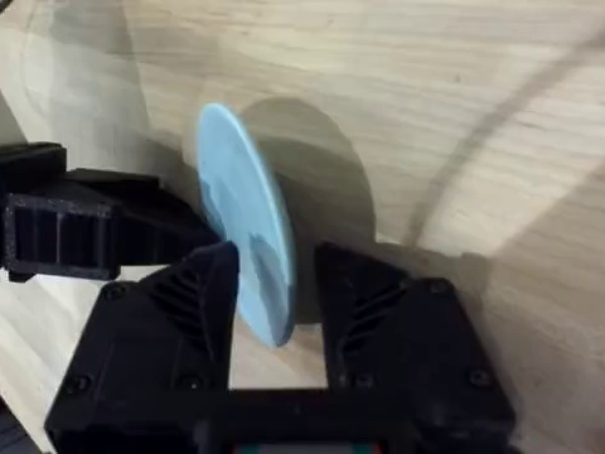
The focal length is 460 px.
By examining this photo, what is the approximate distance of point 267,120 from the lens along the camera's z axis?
0.228 m

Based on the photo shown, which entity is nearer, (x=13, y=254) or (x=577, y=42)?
(x=577, y=42)

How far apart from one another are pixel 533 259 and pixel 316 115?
0.106 meters

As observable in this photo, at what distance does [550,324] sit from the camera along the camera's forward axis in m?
0.168

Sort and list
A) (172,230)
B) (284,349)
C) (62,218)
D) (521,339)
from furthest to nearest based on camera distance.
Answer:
(284,349)
(172,230)
(62,218)
(521,339)

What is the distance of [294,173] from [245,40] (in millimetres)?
71

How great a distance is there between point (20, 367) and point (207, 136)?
0.452 metres

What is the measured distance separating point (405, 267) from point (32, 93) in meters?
0.353

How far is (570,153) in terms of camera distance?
0.155 m

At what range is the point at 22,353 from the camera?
0.501 m

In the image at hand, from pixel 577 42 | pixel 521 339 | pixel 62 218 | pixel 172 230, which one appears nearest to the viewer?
pixel 577 42

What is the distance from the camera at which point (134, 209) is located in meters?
0.230

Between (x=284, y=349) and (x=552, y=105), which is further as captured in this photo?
(x=284, y=349)

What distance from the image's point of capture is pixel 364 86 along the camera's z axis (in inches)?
7.62

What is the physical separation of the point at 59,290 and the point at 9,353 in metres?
0.193

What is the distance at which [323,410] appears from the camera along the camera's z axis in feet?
0.344

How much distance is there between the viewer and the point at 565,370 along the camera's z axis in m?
0.168

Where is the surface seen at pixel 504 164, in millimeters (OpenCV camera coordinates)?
(71, -22, 167)

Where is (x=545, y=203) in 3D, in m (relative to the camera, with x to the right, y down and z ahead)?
(0.082, -0.008, 0.162)

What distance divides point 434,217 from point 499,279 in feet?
0.107

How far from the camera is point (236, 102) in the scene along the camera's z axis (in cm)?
23.8

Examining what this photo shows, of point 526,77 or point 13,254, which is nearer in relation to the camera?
point 526,77

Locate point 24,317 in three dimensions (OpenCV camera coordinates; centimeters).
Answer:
(-30.0, 9.7, 48.0)
